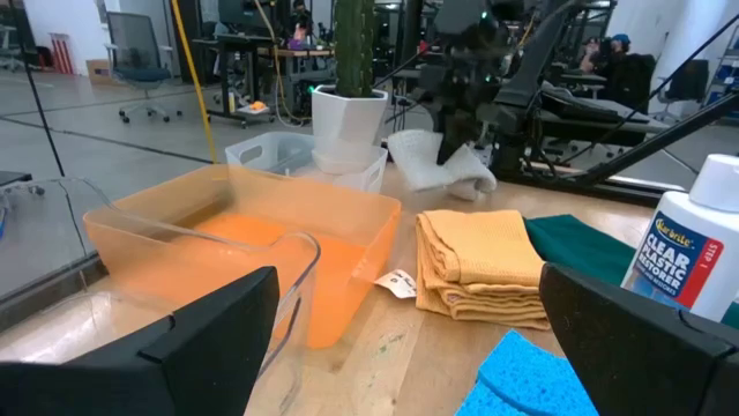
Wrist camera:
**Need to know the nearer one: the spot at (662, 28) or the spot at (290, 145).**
the spot at (290, 145)

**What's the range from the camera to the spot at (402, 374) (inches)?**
11.5 in

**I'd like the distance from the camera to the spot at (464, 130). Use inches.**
21.2 in

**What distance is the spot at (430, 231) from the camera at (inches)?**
16.0 in

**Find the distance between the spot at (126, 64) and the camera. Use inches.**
133.1 in

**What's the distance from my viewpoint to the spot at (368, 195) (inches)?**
16.8 in

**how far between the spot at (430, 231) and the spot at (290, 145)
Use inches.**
13.6 in

